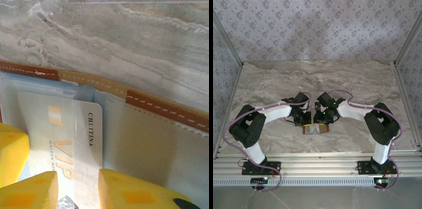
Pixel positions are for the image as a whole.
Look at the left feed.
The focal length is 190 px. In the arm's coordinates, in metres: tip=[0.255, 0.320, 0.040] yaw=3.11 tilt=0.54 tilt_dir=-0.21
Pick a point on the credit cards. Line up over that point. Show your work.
Credit cards: at (41, 130)
Where the gripper would land: (88, 166)
Gap right in the picture ≈ -0.032 m
Gap up in the picture ≈ 0.013 m
Picture right, in the arm's axes = (cos(yaw), sin(yaw)) = (cos(3.11), sin(3.11)) = (-1.000, 0.032)
Picture up, in the arm's axes = (-sin(yaw), cos(yaw)) = (-0.032, -1.000)
Move = gap right × picture right + gap up × picture up = -0.032 × (-1.000, 0.032) + 0.013 × (-0.032, -1.000) = (0.032, -0.014) m
Goal = tip + move = (0.255, 0.320) + (0.032, -0.014) = (0.287, 0.306) m
Distance to move = √(0.032² + (-0.014)²) = 0.035 m
Lined up before the move (within 0.02 m)? 0.035 ≥ 0.02, so no
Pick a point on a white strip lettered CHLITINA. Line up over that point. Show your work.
White strip lettered CHLITINA: at (88, 135)
Where the gripper would land: (88, 166)
Gap right in the picture ≈ -0.001 m
Gap up in the picture ≈ 0.018 m
Picture right, in the arm's axes = (cos(yaw), sin(yaw)) = (cos(3.11), sin(3.11)) = (-1.000, 0.032)
Picture up, in the arm's axes = (-sin(yaw), cos(yaw)) = (-0.032, -1.000)
Move = gap right × picture right + gap up × picture up = -0.001 × (-1.000, 0.032) + 0.018 × (-0.032, -1.000) = (0.000, -0.018) m
Goal = tip + move = (0.255, 0.320) + (0.000, -0.018) = (0.255, 0.302) m
Distance to move = √(0.000² + (-0.018)²) = 0.018 m
Lined up before the move (within 0.02 m)? 0.018 < 0.02, so yes
